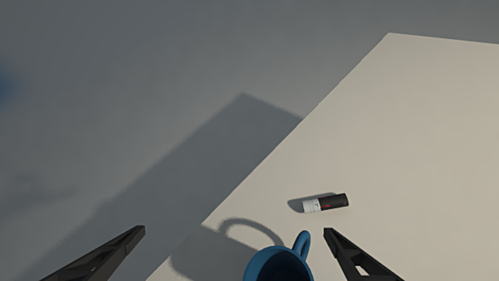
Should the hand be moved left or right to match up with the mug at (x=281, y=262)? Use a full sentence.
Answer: To grasp the mug at (x=281, y=262), the jaws have to slide right.
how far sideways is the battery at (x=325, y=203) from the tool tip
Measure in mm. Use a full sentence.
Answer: For the fingers to line up with the battery at (x=325, y=203), the hand should shift 125 millimetres to the right.
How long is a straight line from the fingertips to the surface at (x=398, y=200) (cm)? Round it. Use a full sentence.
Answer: Distance from the claw tips to the surface at (x=398, y=200) is estimated at 33 centimetres.
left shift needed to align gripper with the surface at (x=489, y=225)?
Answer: Nope.
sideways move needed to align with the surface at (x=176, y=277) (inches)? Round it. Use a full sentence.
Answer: Laterally, the surface at (x=176, y=277) lies away from the gripper tips by 4 inches to the left.
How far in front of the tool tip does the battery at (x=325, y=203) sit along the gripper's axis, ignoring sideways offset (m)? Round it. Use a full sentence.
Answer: In the gripper's forward direction, the gap from the tips to the battery at (x=325, y=203) measures 0.22 metres.
